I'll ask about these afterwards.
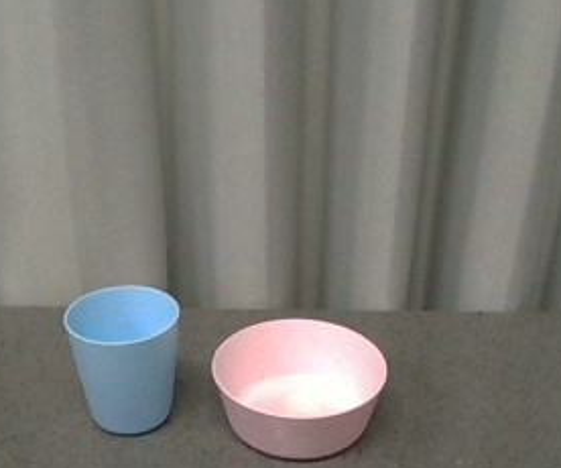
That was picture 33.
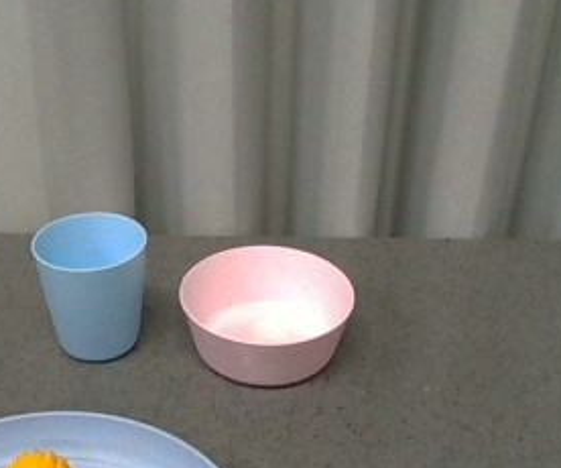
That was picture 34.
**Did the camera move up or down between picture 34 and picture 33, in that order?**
Up.

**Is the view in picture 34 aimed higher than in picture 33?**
No.

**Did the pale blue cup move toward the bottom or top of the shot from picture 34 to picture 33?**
Bottom.

